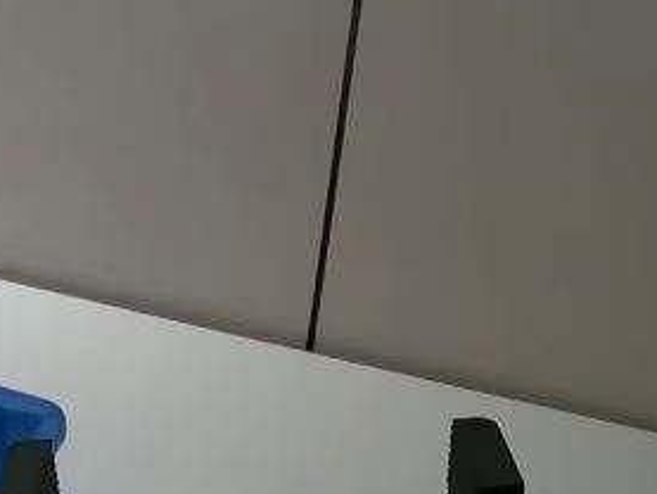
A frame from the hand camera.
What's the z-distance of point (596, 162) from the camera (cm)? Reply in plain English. From the lens, point (596, 162) is about 47.0 cm away.
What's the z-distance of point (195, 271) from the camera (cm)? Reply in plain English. From the lens, point (195, 271) is about 54.7 cm away.
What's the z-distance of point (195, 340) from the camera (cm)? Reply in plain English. From the lens, point (195, 340) is about 54.1 cm away.
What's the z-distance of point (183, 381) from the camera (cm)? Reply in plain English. From the lens, point (183, 381) is about 51.0 cm away.
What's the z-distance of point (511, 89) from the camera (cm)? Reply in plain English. From the lens, point (511, 89) is about 46.1 cm away.
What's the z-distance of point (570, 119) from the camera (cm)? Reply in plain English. From the lens, point (570, 119) is about 46.2 cm away.
